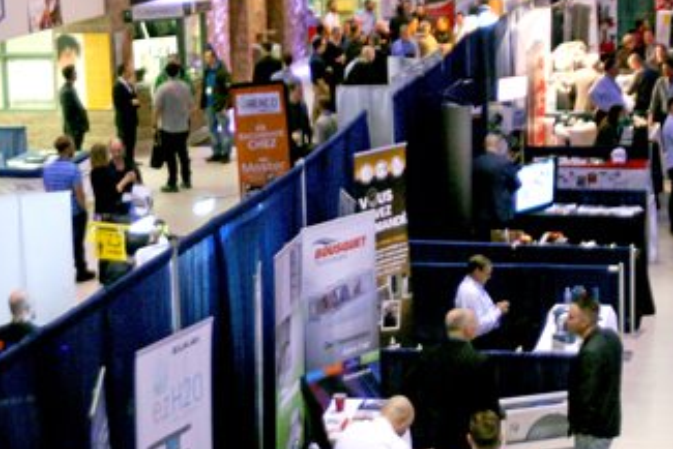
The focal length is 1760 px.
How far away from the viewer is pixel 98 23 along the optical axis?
963 inches

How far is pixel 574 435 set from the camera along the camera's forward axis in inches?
406

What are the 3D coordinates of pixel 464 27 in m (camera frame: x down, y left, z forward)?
(-2.44, -1.59, 21.79)

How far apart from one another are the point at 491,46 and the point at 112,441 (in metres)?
12.8

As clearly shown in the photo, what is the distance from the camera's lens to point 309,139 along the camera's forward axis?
1985 cm

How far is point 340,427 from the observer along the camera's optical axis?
33.7 feet

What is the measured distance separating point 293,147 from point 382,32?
9.20 meters

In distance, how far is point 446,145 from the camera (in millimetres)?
15669

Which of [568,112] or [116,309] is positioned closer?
[116,309]

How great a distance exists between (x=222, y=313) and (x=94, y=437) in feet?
7.86

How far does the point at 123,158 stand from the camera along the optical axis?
15905 millimetres

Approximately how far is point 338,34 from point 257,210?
18.0 meters

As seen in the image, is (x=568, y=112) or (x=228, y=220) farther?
(x=568, y=112)

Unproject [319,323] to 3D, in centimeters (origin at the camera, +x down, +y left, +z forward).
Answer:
(61, 10, 1083)

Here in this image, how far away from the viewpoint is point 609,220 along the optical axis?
15.3 metres

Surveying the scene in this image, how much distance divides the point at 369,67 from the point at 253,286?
1088cm

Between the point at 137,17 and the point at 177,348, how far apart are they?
16973 millimetres

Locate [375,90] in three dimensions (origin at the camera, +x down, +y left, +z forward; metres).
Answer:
(-1.09, -0.32, 14.24)

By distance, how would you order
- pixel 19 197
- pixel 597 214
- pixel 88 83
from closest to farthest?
pixel 19 197 < pixel 597 214 < pixel 88 83

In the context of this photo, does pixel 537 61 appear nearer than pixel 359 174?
No

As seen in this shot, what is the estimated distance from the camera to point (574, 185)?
55.2 ft

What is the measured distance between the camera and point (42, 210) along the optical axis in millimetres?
12259

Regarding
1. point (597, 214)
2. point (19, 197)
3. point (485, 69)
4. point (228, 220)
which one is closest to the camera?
point (228, 220)
